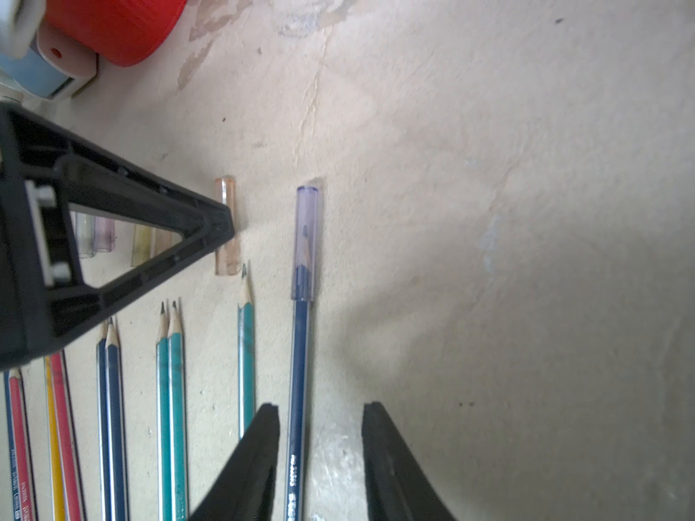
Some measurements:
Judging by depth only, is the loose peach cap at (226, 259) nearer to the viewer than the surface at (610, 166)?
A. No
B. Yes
A.
